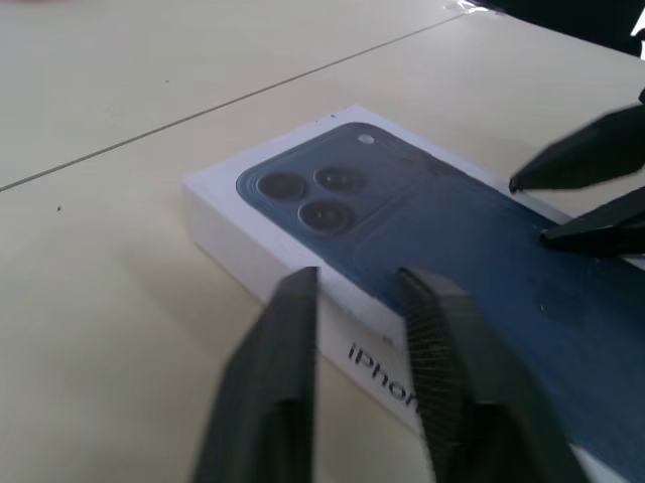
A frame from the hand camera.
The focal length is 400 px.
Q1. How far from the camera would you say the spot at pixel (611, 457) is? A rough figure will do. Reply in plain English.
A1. It's about 3 in away.

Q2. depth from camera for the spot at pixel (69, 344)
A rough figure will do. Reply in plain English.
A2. About 5 in from the camera.

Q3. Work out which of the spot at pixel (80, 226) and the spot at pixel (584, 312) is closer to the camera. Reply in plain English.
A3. Pretty sure it's the spot at pixel (584, 312).

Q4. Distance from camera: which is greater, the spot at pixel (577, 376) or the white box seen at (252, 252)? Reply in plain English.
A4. The white box seen at (252, 252) is further.

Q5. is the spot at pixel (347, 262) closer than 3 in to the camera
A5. Nope.

